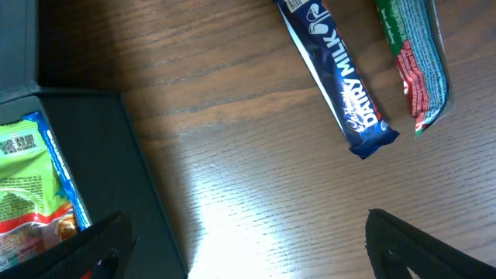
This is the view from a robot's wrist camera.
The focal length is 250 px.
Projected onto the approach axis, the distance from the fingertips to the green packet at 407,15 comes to 11.7 centimetres.
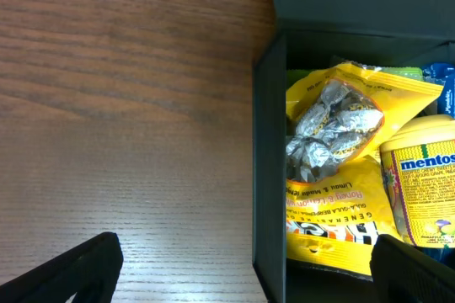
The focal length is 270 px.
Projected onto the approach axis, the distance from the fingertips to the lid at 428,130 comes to 10.9 centimetres.
